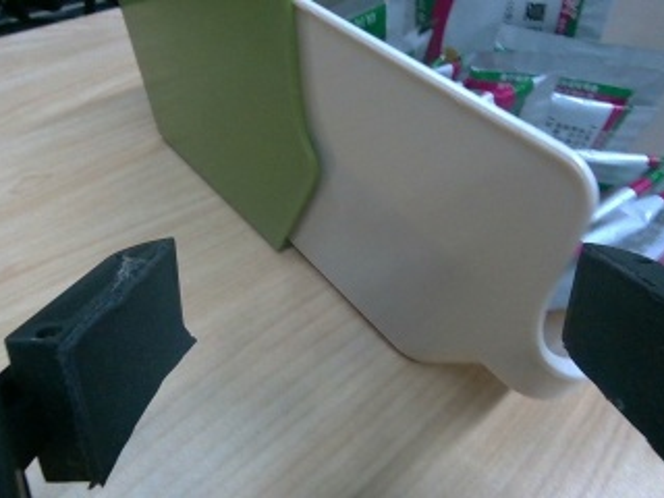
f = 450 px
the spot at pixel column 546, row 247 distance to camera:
0.08 metres
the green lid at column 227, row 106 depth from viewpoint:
0.17 metres
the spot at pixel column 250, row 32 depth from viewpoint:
0.14 metres
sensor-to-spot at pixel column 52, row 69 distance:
0.32 metres
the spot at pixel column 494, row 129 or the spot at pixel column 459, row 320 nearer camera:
The spot at pixel column 494, row 129
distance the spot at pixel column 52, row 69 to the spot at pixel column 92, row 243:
0.19 metres
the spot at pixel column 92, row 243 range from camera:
0.21 metres
